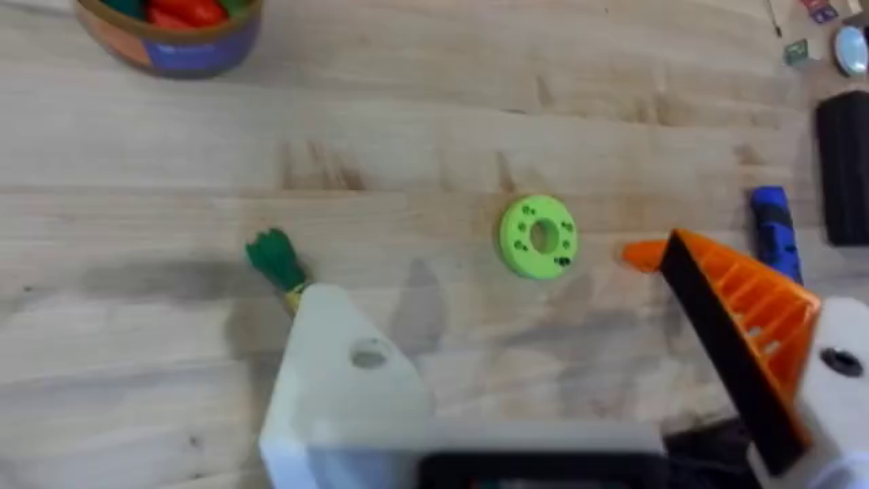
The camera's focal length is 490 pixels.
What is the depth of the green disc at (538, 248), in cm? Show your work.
Actual span ≈ 8.8 cm
Endpoints: (538, 196), (538, 279)
Apparent span = 279 - 196 = 83 px
Depth = focal length * actual span / apparent span = 490 * 8.8 / 83 = 52.0 cm
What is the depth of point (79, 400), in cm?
35.0
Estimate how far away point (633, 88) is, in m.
0.66
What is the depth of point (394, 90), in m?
0.50
